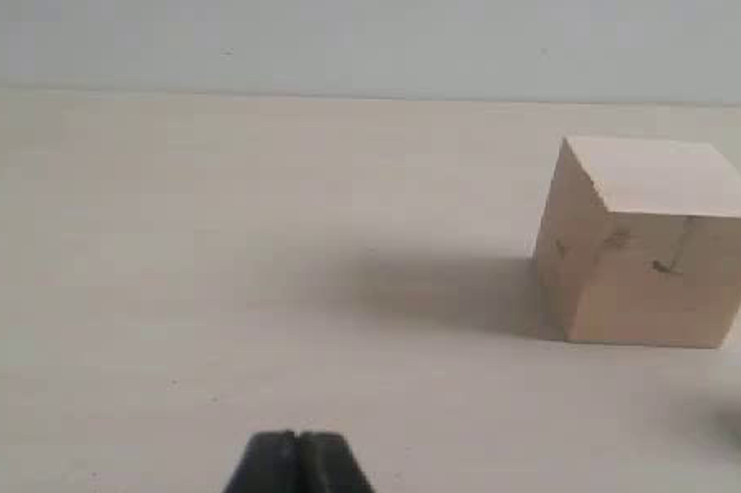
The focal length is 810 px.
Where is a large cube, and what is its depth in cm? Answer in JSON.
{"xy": [650, 244], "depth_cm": 38.6}
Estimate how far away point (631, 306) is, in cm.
40.7
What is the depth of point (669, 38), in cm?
65.6
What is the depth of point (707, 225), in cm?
38.0
